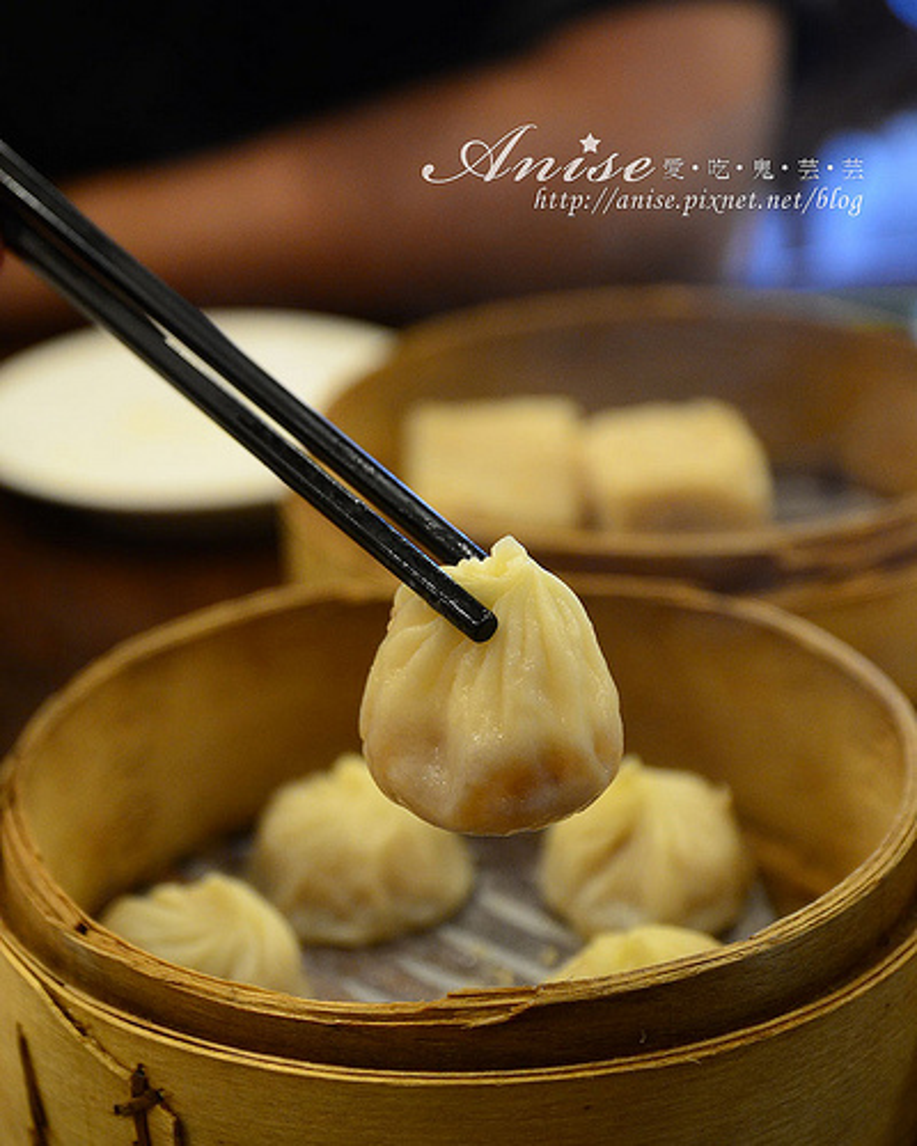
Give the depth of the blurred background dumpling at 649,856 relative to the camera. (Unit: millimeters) ~461 millimeters
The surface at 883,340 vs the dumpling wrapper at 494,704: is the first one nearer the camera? no
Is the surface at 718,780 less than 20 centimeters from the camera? no
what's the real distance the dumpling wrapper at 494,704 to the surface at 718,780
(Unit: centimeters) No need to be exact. ~13 centimeters
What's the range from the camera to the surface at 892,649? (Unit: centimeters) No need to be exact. ~51 centimeters
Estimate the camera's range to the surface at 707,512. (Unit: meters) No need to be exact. ~0.58 meters
